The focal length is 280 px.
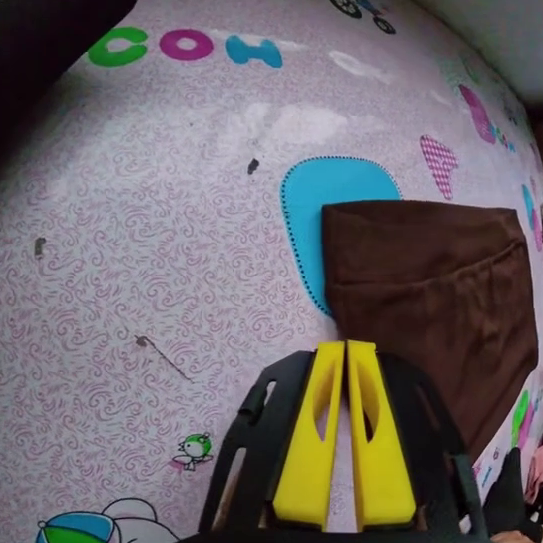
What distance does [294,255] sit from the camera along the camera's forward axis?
0.638ft

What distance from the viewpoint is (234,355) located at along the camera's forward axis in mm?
165

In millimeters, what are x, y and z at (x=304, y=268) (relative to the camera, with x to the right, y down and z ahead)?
(22, -2, 197)

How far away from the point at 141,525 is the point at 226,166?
22.7 centimetres

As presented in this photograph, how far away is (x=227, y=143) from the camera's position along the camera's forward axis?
18.5 centimetres

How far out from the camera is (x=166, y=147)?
6.57 inches

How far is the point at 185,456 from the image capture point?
13.9 cm

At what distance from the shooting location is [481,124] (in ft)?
1.421

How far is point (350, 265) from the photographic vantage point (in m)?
0.207

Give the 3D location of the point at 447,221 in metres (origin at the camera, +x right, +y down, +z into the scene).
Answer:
(0.195, -0.068, 0.285)

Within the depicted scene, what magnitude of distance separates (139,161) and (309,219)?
118 millimetres

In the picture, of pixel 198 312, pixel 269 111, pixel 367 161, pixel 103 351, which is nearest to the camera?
pixel 103 351

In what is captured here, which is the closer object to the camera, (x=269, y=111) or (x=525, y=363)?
(x=269, y=111)

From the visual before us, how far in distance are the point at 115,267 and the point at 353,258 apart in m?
0.159

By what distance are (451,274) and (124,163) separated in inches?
12.12

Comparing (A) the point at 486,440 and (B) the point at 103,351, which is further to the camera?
(A) the point at 486,440

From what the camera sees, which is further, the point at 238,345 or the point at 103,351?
the point at 238,345

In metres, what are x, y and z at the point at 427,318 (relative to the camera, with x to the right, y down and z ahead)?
(0.148, 0.040, 0.239)

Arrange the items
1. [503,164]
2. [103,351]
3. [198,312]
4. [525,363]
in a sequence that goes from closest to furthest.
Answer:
1. [103,351]
2. [198,312]
3. [525,363]
4. [503,164]

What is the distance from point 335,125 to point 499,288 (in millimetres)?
348

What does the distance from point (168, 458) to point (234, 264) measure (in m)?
0.121

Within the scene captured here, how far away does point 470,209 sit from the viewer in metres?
0.329

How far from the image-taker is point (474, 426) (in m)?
0.276
